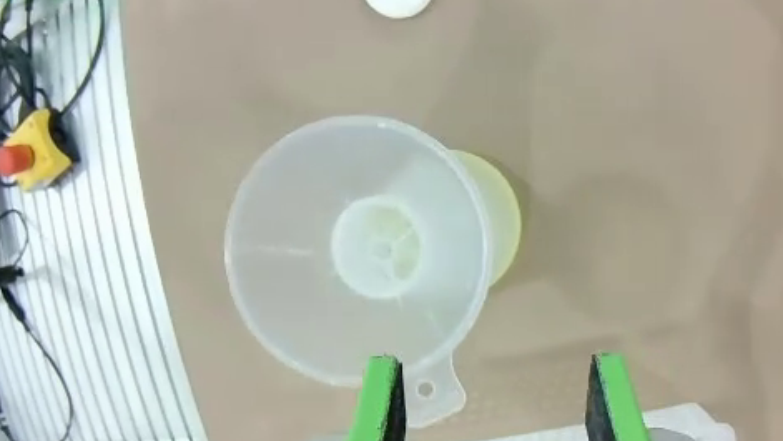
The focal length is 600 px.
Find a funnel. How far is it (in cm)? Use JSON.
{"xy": [359, 233], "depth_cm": 27.0}
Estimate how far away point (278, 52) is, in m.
0.439
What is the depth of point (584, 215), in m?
0.415
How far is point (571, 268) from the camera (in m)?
0.419
